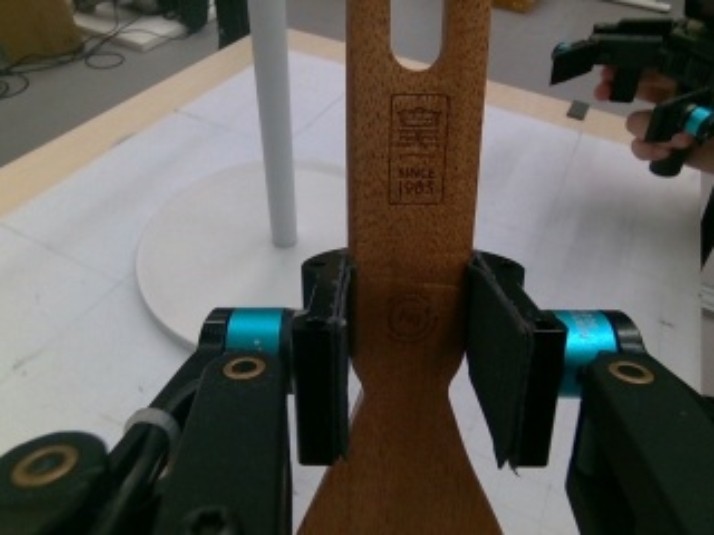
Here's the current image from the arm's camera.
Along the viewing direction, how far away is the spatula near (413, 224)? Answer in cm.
8.8 centimetres
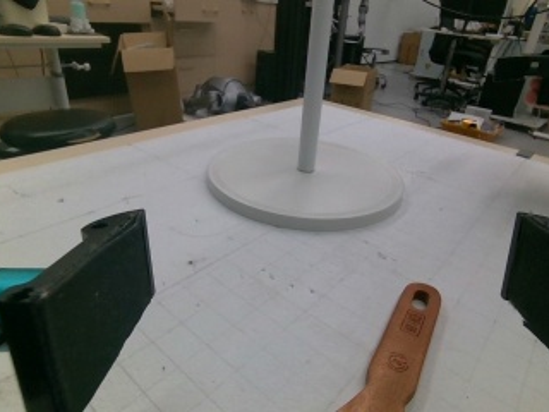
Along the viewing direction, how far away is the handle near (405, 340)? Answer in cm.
20.7 centimetres
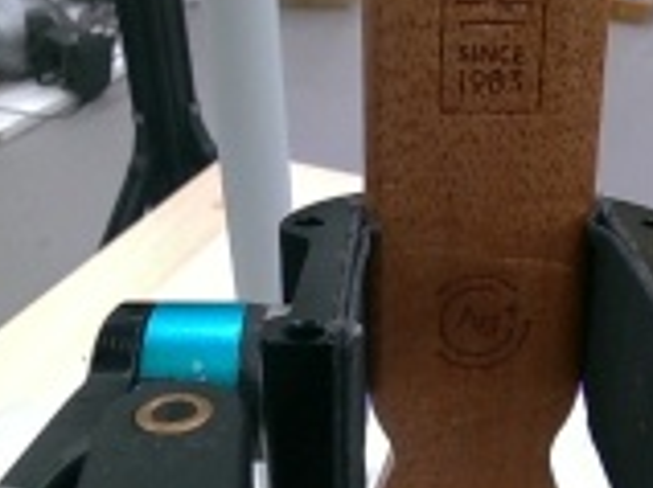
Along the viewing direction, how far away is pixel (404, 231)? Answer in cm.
9.0 centimetres
